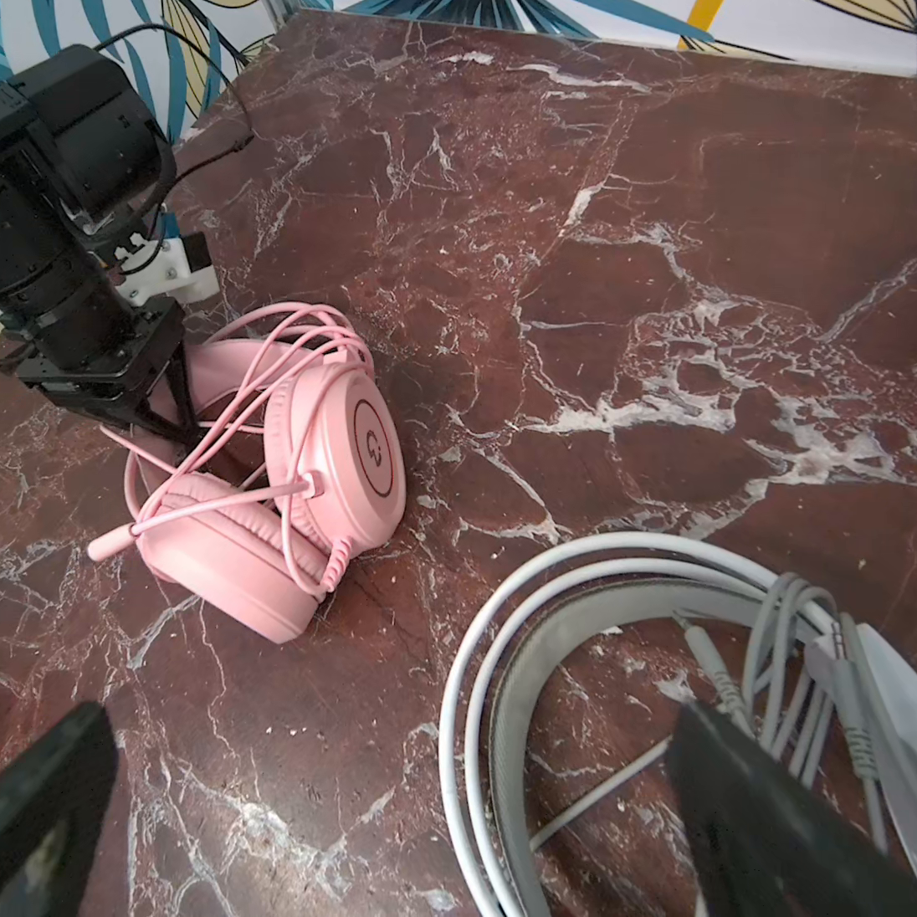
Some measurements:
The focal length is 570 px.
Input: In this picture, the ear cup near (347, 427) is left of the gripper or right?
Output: Left, I think.
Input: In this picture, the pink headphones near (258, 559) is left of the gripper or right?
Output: Left, I think.
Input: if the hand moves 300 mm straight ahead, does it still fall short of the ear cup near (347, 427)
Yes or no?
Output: no
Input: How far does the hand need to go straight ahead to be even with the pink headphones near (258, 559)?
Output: 154 mm.
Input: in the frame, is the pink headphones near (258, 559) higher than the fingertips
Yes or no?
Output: Yes.
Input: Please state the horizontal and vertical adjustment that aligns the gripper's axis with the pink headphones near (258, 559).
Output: Move 59 mm to the left and 100 mm down.
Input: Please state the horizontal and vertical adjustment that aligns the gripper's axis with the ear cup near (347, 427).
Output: The in-plane displacement from the gripper axis to the ear cup near (347, 427) amounts to 16 mm to the left and 47 mm down.
